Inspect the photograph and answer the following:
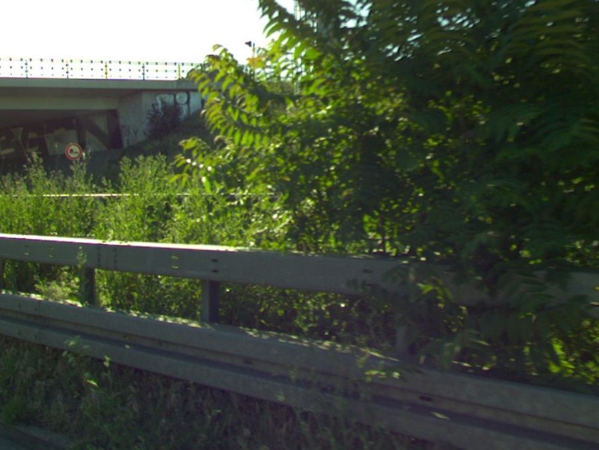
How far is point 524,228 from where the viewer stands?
8.82 feet

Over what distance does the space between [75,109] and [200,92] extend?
7.89 metres

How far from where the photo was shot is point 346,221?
3569 millimetres

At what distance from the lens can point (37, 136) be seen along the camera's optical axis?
4574 cm

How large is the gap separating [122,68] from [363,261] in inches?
1467

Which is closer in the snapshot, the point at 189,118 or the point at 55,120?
the point at 189,118

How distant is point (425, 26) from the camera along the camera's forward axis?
3267 millimetres

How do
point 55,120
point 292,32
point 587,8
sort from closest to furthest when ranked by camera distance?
point 587,8, point 292,32, point 55,120

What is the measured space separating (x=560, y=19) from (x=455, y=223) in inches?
43.0

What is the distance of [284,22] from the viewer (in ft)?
10.1

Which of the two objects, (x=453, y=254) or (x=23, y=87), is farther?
(x=23, y=87)

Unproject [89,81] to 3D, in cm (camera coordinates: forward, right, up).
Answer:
(3673, -1208, 797)

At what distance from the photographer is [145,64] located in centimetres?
3826

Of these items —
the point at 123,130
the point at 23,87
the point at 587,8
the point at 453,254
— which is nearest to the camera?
the point at 587,8

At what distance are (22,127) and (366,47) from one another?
1918 inches

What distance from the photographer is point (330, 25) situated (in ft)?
10.3

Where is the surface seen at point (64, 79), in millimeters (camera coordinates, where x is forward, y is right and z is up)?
(36031, -13314, 8007)

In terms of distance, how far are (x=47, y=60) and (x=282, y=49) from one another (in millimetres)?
35530

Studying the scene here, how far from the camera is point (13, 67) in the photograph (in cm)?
3475

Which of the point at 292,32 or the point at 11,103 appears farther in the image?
the point at 11,103

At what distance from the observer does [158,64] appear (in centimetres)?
3889

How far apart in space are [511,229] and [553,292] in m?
0.34

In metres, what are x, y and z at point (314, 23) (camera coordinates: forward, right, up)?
(3.23, 0.07, 0.96)
